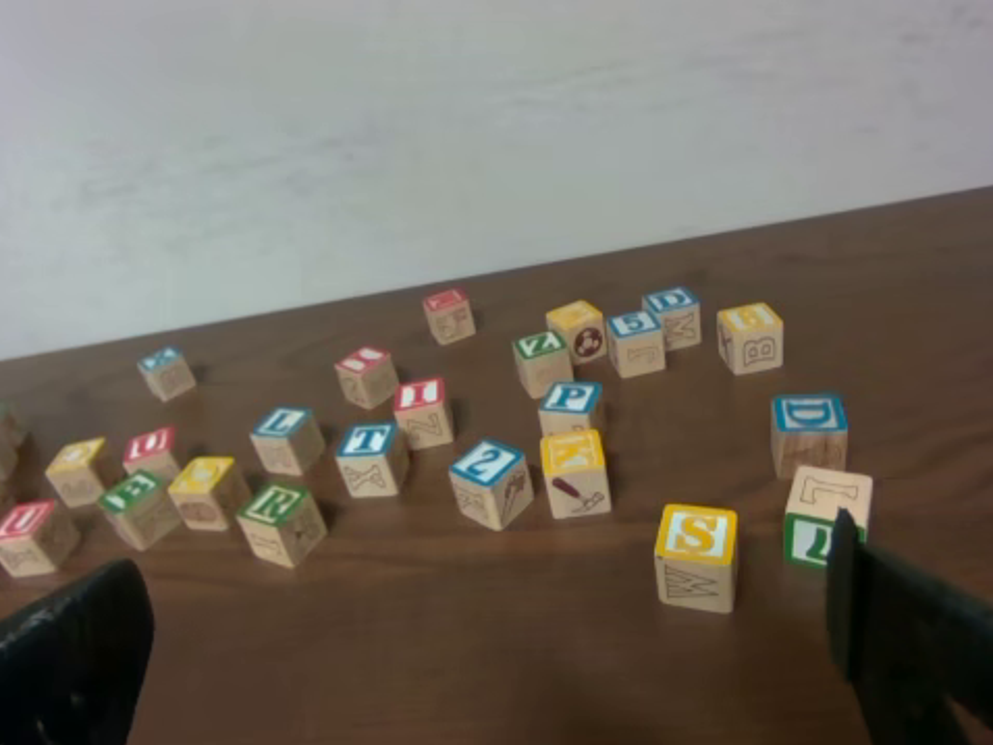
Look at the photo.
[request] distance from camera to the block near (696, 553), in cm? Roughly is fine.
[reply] around 27 centimeters
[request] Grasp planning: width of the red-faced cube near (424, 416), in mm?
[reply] around 30 millimeters
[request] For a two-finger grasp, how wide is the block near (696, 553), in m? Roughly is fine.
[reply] around 0.03 meters
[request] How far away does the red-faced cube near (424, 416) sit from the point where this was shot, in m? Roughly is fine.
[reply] around 0.40 meters
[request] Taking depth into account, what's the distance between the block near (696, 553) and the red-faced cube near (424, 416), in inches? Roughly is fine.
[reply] around 7 inches
